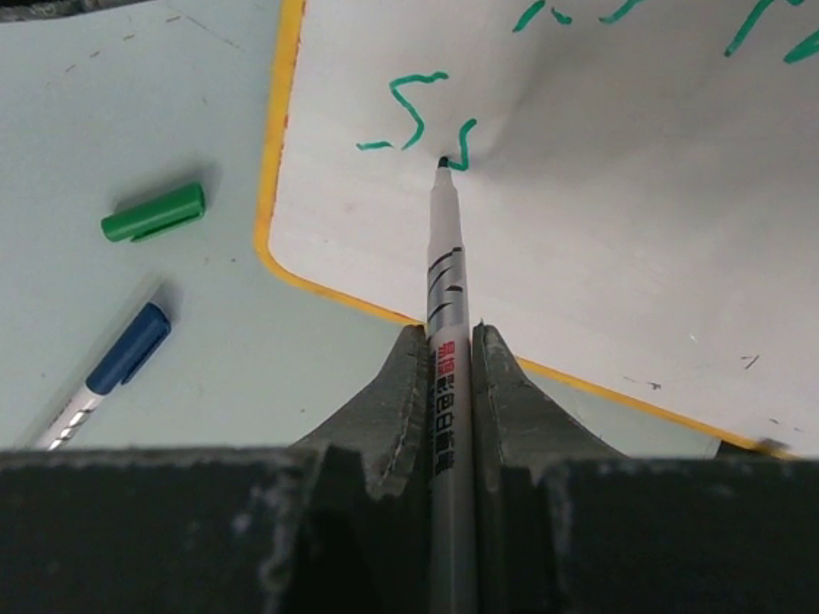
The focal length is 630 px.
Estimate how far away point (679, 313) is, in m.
0.218
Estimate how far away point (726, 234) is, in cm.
18.7
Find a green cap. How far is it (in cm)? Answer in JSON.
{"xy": [179, 208], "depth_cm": 25.7}
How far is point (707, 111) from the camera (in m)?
0.159
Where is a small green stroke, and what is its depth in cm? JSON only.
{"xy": [540, 3], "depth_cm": 14.7}
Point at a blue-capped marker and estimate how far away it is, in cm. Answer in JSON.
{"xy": [148, 329], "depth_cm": 25.8}
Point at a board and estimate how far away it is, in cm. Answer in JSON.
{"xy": [737, 98], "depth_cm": 15.4}
